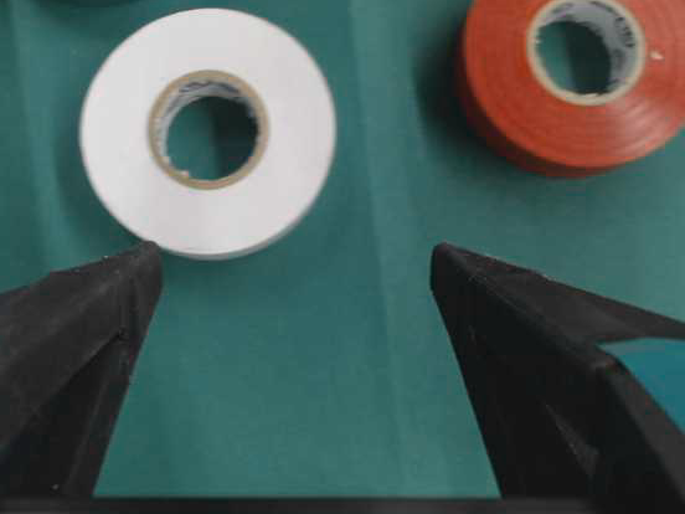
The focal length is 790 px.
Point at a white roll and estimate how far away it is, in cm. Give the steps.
Location: (186, 56)
Endpoints: (95, 75), (321, 188)
Size in the image = √((321 − 95)² + (188 − 75)²) = 253 px
Actual size ≈ 7.6 cm
Depth = focal length × actual size ÷ size in the image = 790 × 7.6 ÷ 253 = 23.7 cm
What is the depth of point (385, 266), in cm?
24.9
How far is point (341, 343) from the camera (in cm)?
24.6
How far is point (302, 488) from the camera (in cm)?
24.0
